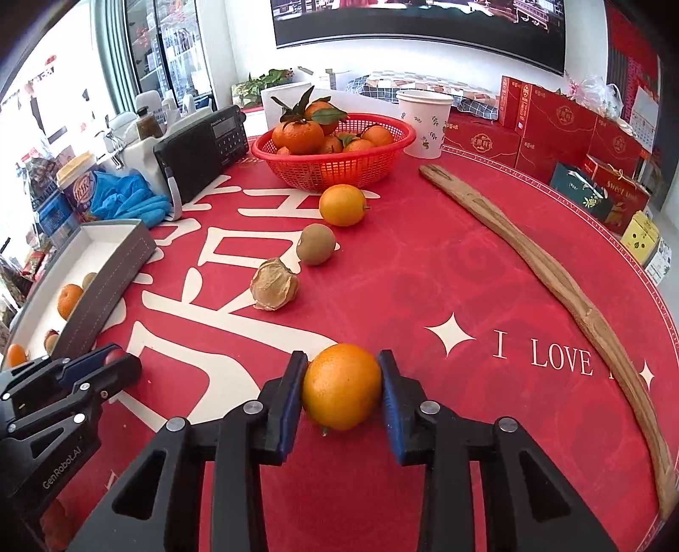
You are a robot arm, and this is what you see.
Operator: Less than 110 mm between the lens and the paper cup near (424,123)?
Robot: no
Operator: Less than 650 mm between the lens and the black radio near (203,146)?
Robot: yes
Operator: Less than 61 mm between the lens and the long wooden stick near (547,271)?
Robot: no
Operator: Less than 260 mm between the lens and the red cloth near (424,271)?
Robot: yes
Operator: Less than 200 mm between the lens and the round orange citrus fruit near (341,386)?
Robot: yes
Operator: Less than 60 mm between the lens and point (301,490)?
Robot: no
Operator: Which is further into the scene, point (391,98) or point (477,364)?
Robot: point (391,98)
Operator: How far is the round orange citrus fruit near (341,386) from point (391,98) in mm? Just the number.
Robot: 1482
